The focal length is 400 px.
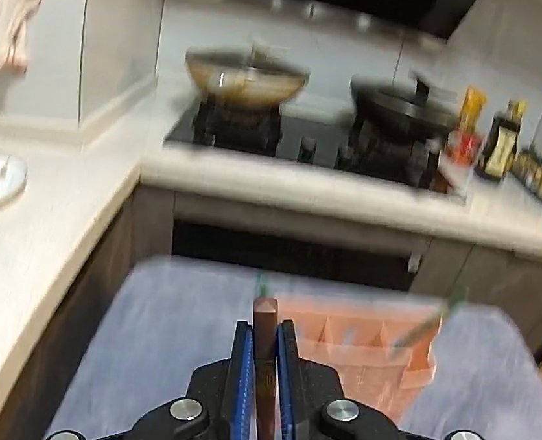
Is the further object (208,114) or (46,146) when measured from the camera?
(208,114)

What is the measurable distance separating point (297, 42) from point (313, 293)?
0.897m

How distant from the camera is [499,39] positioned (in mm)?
1153

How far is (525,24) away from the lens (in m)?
1.110

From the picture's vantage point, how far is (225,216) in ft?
2.815

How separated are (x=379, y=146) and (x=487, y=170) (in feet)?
1.241

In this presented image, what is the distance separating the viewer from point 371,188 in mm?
882

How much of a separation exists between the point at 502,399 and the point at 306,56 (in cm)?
111.8

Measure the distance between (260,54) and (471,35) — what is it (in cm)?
79.6

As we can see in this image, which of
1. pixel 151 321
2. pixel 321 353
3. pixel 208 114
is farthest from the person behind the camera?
pixel 208 114

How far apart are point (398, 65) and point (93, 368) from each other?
1.244 metres

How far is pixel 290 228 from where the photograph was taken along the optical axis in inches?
34.28

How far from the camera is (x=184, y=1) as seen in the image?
112.7cm

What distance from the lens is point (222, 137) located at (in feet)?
3.132

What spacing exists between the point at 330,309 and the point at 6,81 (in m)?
0.798

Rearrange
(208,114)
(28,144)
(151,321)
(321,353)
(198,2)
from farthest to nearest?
(198,2) → (208,114) → (28,144) → (151,321) → (321,353)

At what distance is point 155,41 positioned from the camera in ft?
3.790

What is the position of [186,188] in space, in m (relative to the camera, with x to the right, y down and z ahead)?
(-0.176, -0.065, 0.820)

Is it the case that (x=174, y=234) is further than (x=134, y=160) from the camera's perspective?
Yes

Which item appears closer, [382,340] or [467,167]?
[382,340]

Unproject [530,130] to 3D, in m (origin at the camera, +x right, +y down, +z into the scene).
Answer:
(1.029, -0.360, 1.317)

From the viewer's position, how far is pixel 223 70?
84.8cm

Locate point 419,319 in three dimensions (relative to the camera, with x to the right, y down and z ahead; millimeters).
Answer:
(163, 108, 405)
